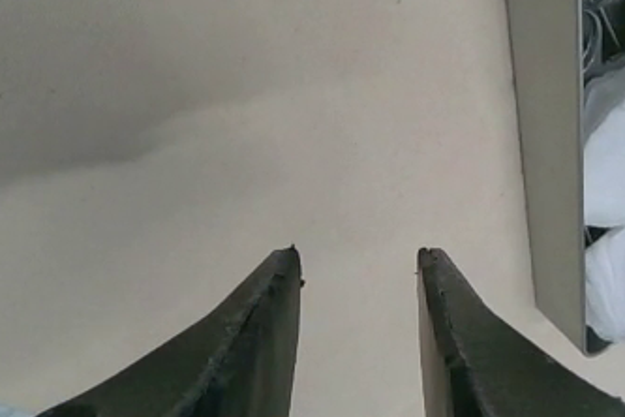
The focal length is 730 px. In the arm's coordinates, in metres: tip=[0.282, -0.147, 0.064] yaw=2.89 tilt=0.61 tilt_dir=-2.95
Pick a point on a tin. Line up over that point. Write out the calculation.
Tin: at (548, 55)
Spot straight below the gripper: (253, 131)
Offset right in the picture ≈ 0.081 m
Offset up in the picture ≈ 0.009 m
Picture right, in the arm's axes = (cos(yaw), sin(yaw)) = (cos(2.89), sin(2.89)) = (-0.969, 0.249)
Picture up, in the arm's axes = (-sin(yaw), cos(yaw)) = (-0.249, -0.969)
Move = offset right × picture right + offset up × picture up = 0.081 × (-0.969, 0.249) + 0.009 × (-0.249, -0.969) = (-0.081, 0.011) m
Target = tip + move = (0.282, -0.147) + (-0.081, 0.011) = (0.201, -0.136) m
Distance to move = √((-0.081)² + 0.011²) = 0.082 m
Lined up before the move (within 0.02 m)? 0.082 ≥ 0.02, so no
